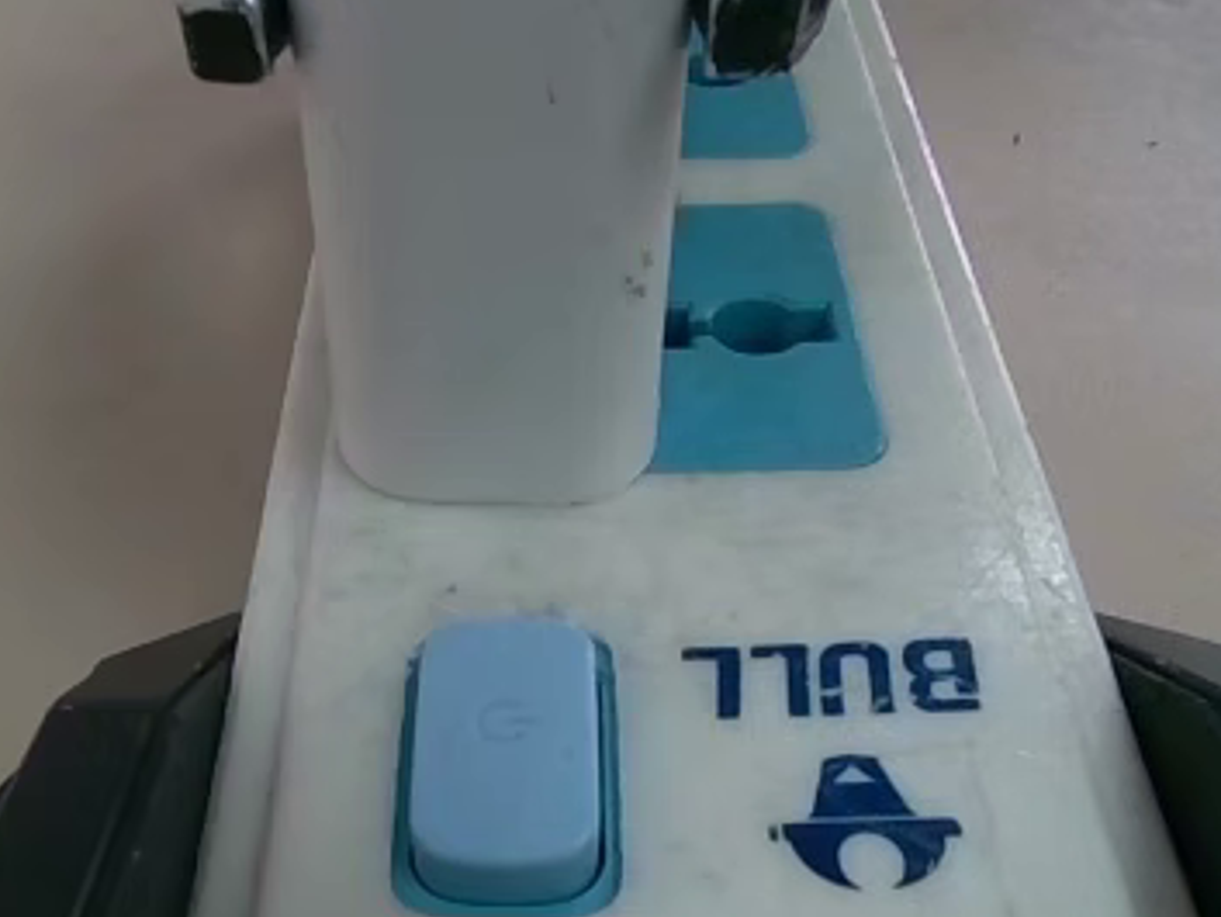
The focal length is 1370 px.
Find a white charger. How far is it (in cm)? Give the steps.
Location: (489, 95)
Opposite edges: (302, 110), (679, 110)
Size in pixels = 679 - 302 = 377 px
True size ~ 2.1 cm
Depth = focal length * true size / size in pixels = 1370 * 2.1 / 377 = 7.6 cm
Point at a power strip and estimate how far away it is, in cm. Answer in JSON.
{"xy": [696, 863], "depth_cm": 7.9}
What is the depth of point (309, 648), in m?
0.091
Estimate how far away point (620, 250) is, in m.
0.084
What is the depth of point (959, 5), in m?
0.213
